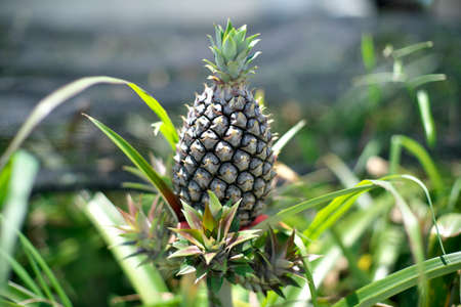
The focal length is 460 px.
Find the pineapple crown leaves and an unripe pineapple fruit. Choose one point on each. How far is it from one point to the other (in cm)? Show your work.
Pineapple crown leaves: pixel (210, 239), depth ≈ 46.7 cm
Unripe pineapple fruit: pixel (226, 134), depth ≈ 48.8 cm
Offset across the image ≈ 10.9 cm
Depth offset = 48.8 - 46.7 = 2.1 cm
Straight-line distance = √(offset across the image² + depth offset²) = √(10.9² + 2.1²) = 11.1 cm
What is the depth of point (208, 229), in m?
0.480
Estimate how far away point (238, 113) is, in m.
0.493
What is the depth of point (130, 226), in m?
0.524
